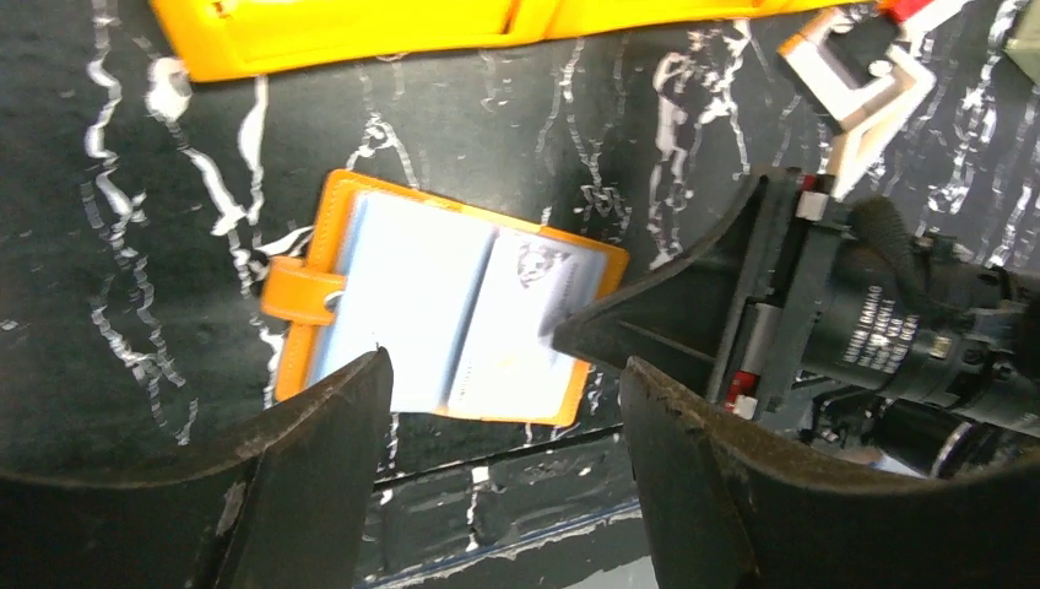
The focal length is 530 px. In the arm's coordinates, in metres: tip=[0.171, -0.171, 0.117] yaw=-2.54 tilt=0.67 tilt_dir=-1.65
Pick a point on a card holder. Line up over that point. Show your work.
Card holder: pixel (434, 279)
Where the gripper would land: (410, 272)
Offset right in the image ≈ 0.010 m
Offset up in the image ≈ -0.005 m
Image right, in the arm's axes = (cos(yaw), sin(yaw)) = (cos(-2.54), sin(-2.54)) = (-0.824, -0.566)
Image up, in the arm's axes = (-sin(yaw), cos(yaw)) = (0.566, -0.824)
Move = offset right × image right + offset up × image up = 0.010 × (-0.824, -0.566) + (-0.005) × (0.566, -0.824) = (-0.011, -0.002) m
New position = tip + move = (0.171, -0.171) + (-0.011, -0.002) = (0.160, -0.173) m
Length of the move = √((-0.011)² + (-0.002)²) = 0.011 m
Lined up already (within 0.02 m)? 0.011 < 0.02, so yes
